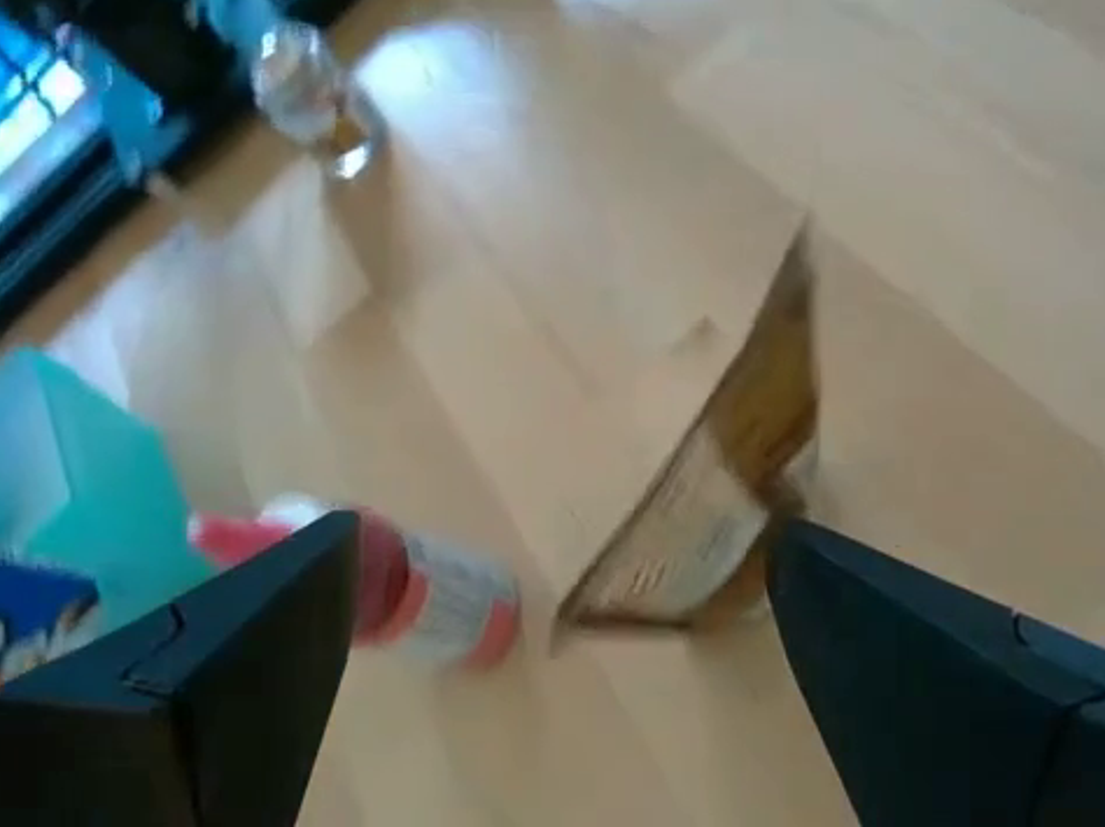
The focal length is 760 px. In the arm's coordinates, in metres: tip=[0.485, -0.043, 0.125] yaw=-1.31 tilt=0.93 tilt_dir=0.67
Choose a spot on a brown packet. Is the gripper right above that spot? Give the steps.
Brown packet: at (674, 578)
Where the gripper would land: (743, 670)
Offset right in the picture ≈ 0.000 m
Offset up in the picture ≈ 0.010 m
Picture right, in the arm's axes = (cos(yaw), sin(yaw)) = (cos(-1.31), sin(-1.31)) = (0.258, -0.966)
Picture up, in the arm's axes = (-sin(yaw), cos(yaw)) = (0.966, 0.258)
Move = offset right × picture right + offset up × picture up = 0.000 × (0.258, -0.966) + 0.010 × (0.966, 0.258) = (0.010, 0.003) m
Target = tip + move = (0.485, -0.043) + (0.010, 0.003) = (0.495, -0.040) m
Length of the move = √(0.010² + 0.003²) = 0.010 m
Lined up (within 0.02 m)? 0.010 < 0.02, so yes
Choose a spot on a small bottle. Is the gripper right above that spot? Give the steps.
Small bottle: at (315, 105)
Where the gripper would land: (743, 670)
Offset right in the picture ≈ -0.142 m
Offset up in the picture ≈ 0.248 m
Picture right, in the arm's axes = (cos(yaw), sin(yaw)) = (cos(-1.31), sin(-1.31)) = (0.258, -0.966)
Picture up, in the arm's axes = (-sin(yaw), cos(yaw)) = (0.966, 0.258)
Move = offset right × picture right + offset up × picture up = -0.142 × (0.258, -0.966) + 0.248 × (0.966, 0.258) = (0.203, 0.201) m
Target = tip + move = (0.485, -0.043) + (0.203, 0.201) = (0.688, 0.158) m
Length of the move = √(0.203² + 0.201²) = 0.286 m
Lined up (within 0.02 m)? 0.286 ≥ 0.02, so no
